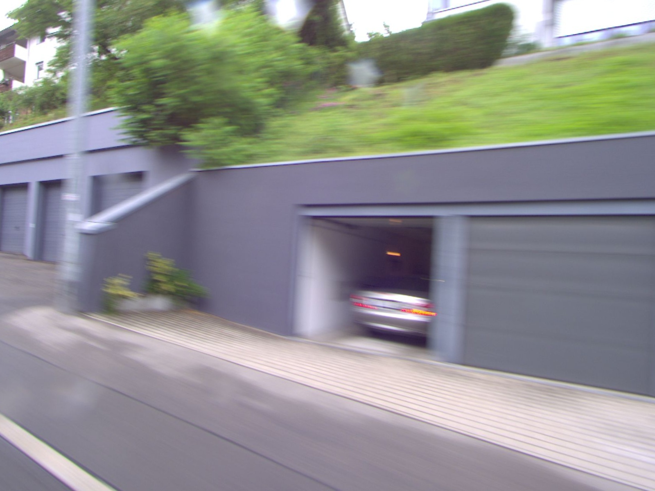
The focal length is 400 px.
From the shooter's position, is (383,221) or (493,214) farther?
(383,221)

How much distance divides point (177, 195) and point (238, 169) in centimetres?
142

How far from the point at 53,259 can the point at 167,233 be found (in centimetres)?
707

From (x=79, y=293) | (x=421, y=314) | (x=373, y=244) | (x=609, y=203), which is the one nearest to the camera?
(x=609, y=203)

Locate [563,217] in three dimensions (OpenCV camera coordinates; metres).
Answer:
(3.33, -0.37, 5.88)

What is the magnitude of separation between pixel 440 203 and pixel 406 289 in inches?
80.5

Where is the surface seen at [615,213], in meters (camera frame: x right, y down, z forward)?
(3.80, -0.40, 5.55)

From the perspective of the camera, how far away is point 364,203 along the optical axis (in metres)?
7.10

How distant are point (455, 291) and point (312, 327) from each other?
3.13m

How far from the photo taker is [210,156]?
8.50 metres

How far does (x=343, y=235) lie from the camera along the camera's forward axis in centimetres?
963

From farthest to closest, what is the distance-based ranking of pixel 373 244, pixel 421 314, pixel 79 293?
1. pixel 373 244
2. pixel 421 314
3. pixel 79 293

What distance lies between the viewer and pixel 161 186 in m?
8.35

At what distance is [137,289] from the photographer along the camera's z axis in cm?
752

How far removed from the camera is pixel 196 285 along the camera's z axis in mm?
8269

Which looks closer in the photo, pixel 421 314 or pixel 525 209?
pixel 525 209

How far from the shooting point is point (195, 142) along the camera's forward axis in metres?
8.30

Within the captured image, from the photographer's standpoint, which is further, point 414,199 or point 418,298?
point 418,298

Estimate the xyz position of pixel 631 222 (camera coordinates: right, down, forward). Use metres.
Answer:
(3.99, -0.28, 5.55)

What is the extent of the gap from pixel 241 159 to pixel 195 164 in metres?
1.29

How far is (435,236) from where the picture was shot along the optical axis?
42.0ft

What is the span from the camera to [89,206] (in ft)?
37.7

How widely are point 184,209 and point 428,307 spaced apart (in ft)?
18.0
